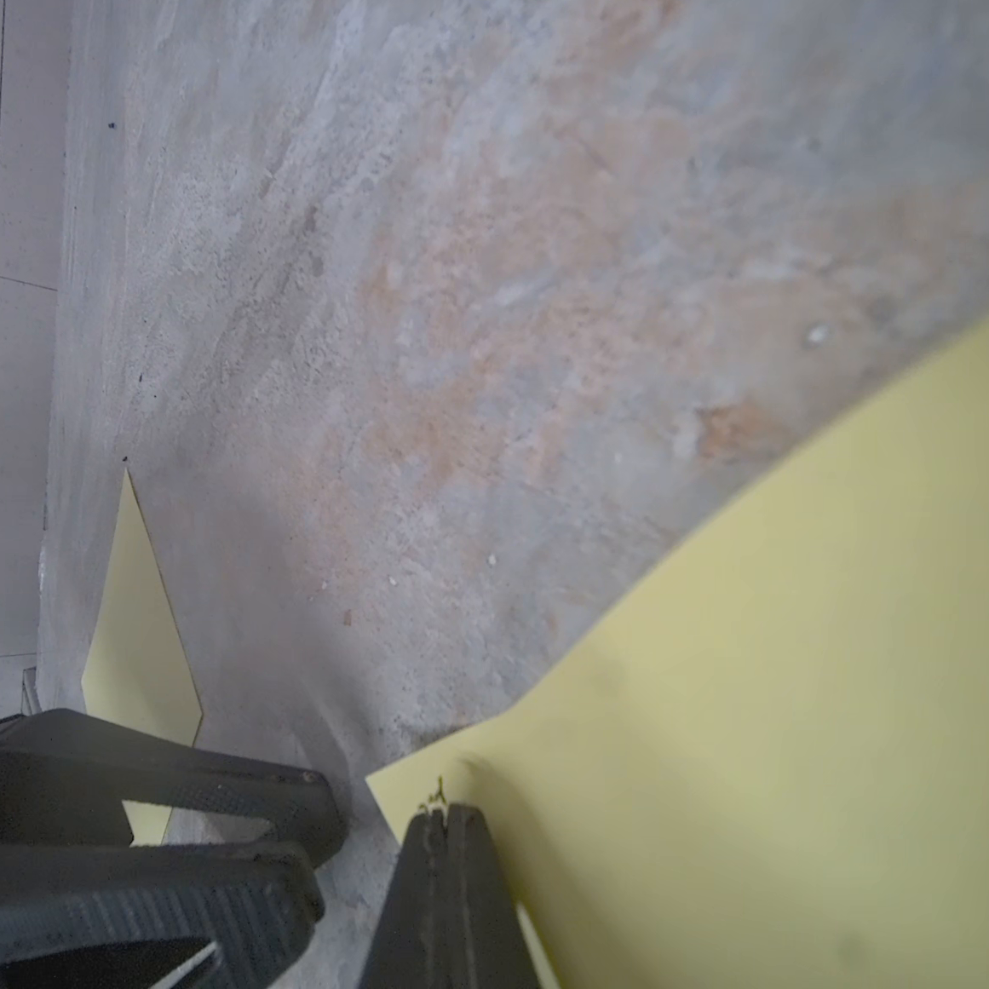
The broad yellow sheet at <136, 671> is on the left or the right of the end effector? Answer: left
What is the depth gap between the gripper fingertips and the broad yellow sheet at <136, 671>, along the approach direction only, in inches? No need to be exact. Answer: The broad yellow sheet at <136, 671> is 5 in ahead.
